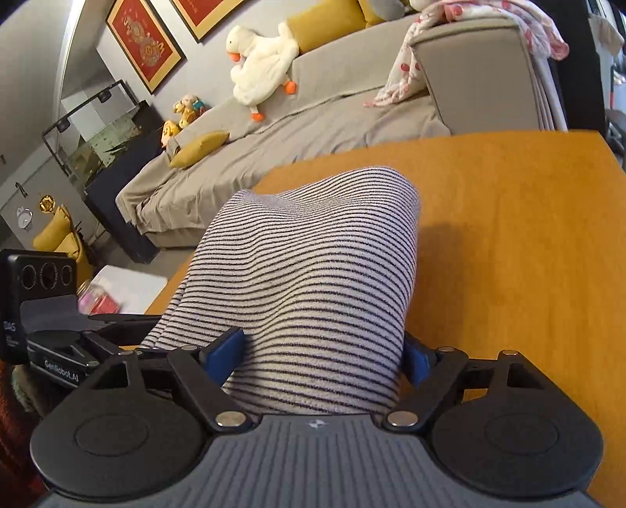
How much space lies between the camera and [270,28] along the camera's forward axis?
1.238m

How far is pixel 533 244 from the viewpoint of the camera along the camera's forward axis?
15.9 cm

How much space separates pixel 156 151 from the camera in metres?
2.200

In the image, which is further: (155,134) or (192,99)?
(155,134)

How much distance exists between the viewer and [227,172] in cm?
110.7

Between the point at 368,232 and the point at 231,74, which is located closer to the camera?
the point at 368,232

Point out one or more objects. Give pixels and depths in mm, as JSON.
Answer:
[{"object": "table", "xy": [508, 218], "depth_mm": 186}]

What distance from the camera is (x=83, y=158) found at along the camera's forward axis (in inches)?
74.15

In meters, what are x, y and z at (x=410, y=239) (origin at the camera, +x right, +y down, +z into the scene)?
(0.046, -0.013, 0.139)

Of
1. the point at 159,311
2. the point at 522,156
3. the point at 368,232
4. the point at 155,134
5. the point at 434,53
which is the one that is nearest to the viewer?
the point at 368,232

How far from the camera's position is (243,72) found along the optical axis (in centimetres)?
138.6

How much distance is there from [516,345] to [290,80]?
58.51 inches

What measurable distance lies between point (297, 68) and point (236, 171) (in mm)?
645

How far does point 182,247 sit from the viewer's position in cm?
199.9

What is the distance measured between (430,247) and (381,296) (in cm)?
11.1

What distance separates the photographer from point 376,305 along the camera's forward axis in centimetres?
11.3

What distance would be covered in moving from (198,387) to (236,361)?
0.048 meters

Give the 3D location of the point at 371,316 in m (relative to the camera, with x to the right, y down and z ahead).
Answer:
(0.021, 0.020, 0.111)
